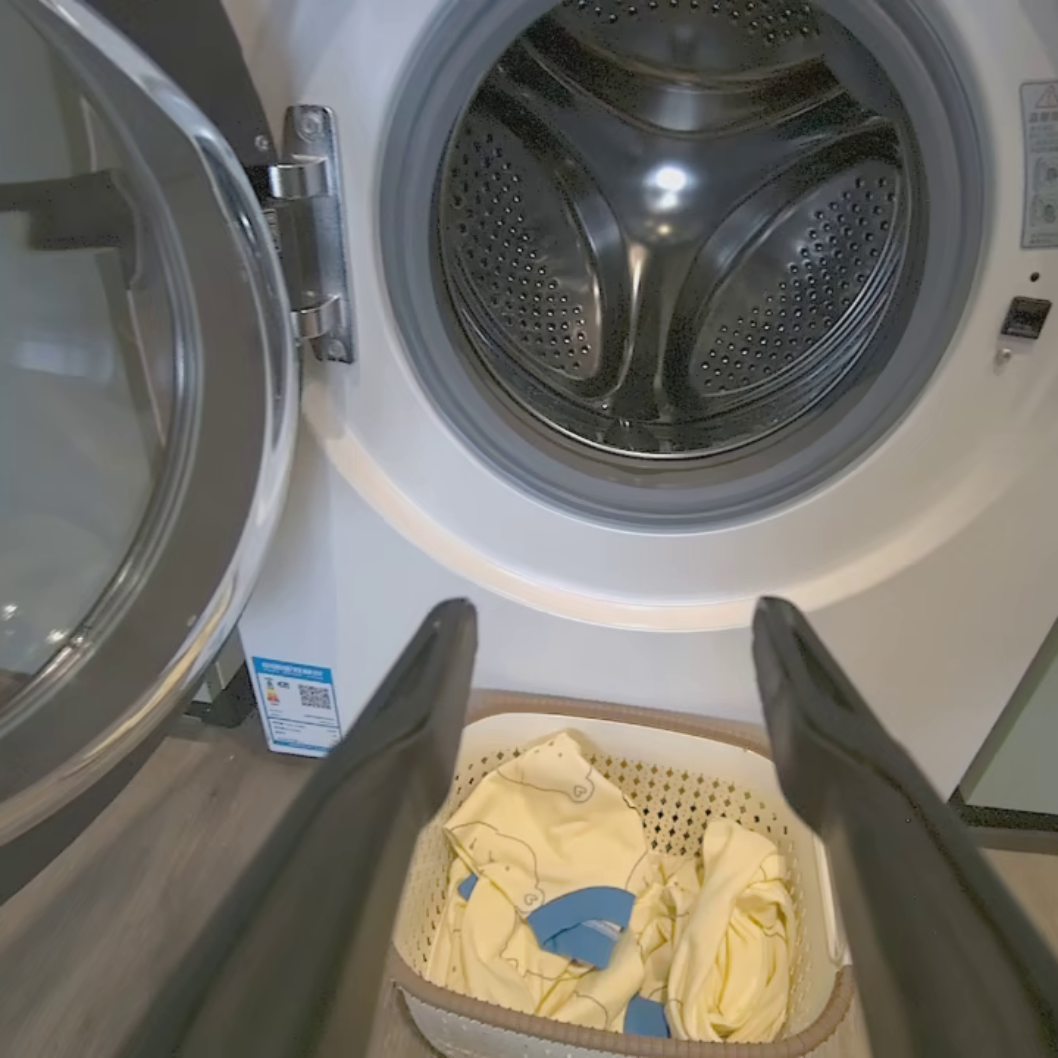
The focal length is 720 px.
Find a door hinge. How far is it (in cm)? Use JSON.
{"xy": [296, 185], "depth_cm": 36.4}
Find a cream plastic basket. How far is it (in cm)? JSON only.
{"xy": [686, 761], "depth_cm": 56.6}
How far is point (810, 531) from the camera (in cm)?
48.1
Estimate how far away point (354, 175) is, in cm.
38.2
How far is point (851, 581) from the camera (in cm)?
48.7
